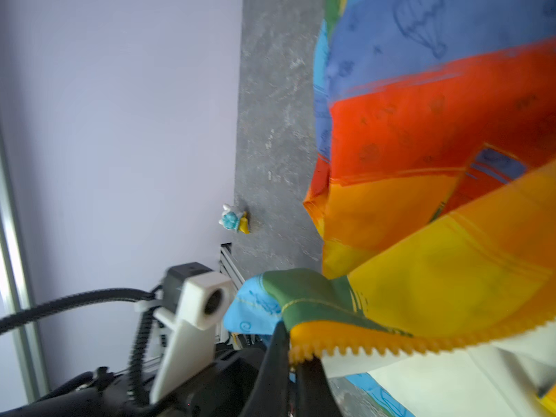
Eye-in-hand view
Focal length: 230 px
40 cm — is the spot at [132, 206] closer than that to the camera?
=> No
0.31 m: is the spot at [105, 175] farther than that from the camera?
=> Yes
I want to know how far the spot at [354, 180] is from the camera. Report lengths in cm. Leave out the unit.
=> 18
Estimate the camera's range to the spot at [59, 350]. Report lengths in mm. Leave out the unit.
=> 529
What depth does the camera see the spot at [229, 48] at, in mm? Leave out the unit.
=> 487
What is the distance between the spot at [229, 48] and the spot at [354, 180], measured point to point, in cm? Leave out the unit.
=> 46
